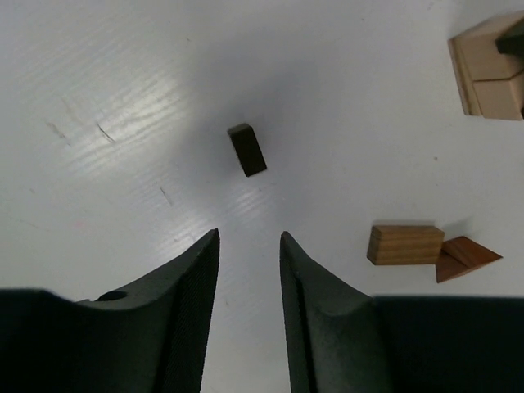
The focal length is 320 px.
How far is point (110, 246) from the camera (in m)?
0.231
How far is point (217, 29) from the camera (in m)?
0.201
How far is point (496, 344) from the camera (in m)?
0.031
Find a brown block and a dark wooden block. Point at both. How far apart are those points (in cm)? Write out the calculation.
Brown block: at (395, 245), depth: about 25.8 cm
Dark wooden block: at (242, 135), depth: about 19.6 cm
Gap across the image: about 14.2 cm
Depth gap = 25.8 - 19.6 = 6.2 cm
Straight-line distance = sqrt(gap across the image^2 + depth gap^2) = sqrt(14.2^2 + 6.2^2) = 15.5 cm
